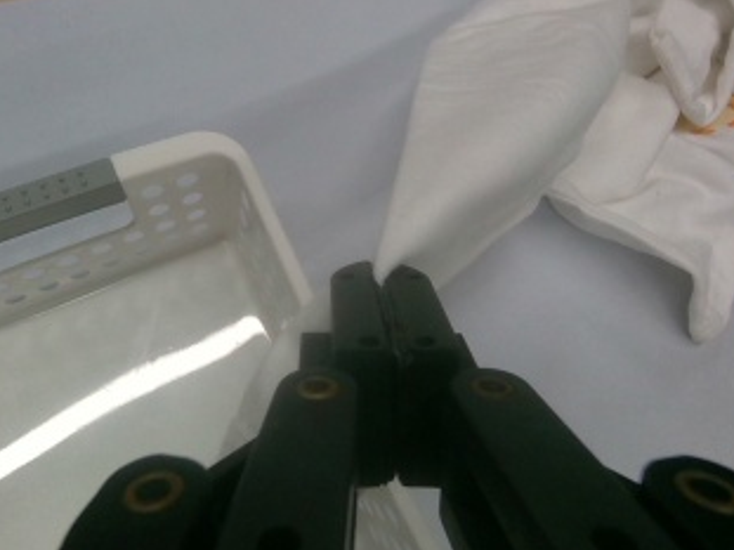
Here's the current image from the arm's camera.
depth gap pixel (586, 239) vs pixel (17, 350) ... 4 inches
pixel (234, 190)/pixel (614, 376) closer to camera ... pixel (234, 190)
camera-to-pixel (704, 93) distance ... 13 inches
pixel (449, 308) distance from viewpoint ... 11 inches
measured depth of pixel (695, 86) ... 13 inches
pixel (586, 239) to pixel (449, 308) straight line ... 4 inches
